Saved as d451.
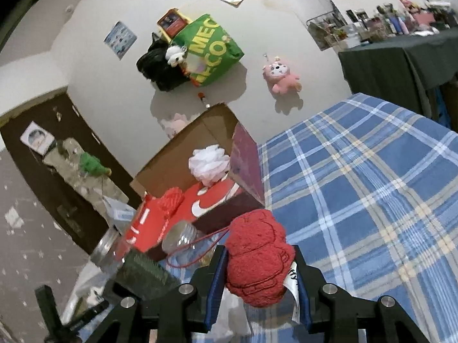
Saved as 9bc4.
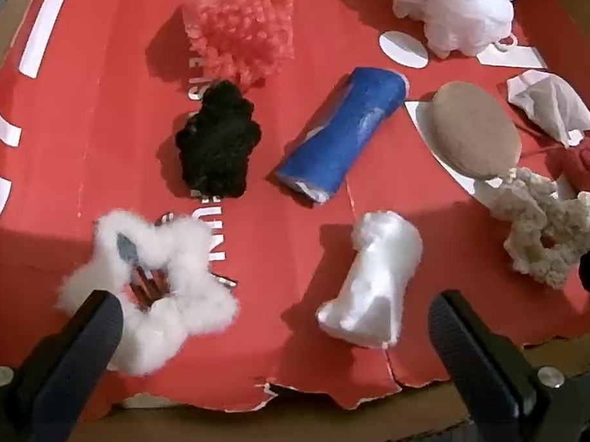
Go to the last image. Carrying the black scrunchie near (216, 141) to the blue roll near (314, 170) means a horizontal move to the right in the frame.
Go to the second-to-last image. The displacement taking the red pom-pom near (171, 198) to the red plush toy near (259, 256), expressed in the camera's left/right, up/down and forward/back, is 208 millimeters to the right, 34 millimeters down and 360 millimeters back.
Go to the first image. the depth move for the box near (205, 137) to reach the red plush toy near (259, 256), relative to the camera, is closer
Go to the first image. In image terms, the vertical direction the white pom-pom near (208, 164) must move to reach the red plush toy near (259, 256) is down.
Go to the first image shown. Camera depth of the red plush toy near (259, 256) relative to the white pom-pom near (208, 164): closer.
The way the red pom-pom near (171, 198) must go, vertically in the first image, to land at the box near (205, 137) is up.
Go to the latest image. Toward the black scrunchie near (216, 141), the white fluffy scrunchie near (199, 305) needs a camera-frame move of 5 millimeters to the right, 58 millimeters up and 15 millimeters forward.
